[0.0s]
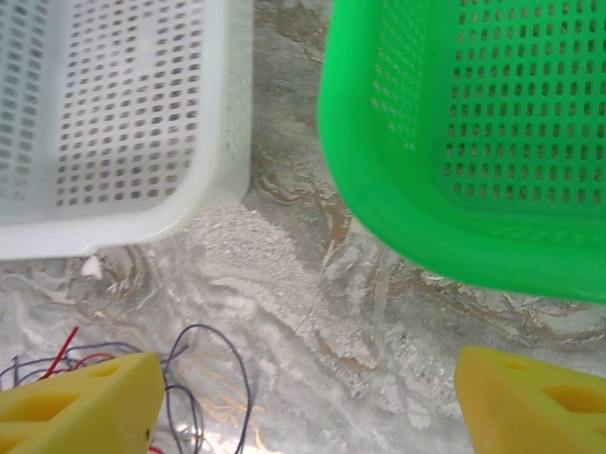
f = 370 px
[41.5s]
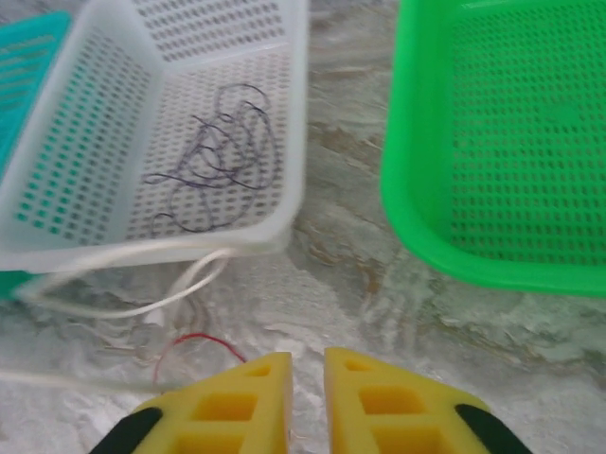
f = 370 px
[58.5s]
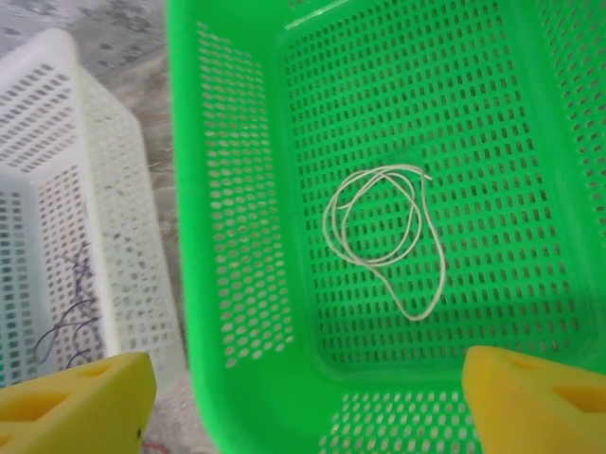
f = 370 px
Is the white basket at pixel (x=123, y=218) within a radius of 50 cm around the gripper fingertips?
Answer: yes
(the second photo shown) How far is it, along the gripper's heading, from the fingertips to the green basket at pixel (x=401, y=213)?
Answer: around 12.6 cm
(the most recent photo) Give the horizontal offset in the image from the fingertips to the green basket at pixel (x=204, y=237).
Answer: left by 6.3 cm
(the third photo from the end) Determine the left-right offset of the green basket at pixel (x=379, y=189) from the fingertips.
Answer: right by 2.5 cm
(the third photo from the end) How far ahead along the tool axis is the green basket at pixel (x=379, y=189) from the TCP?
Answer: around 5.4 cm
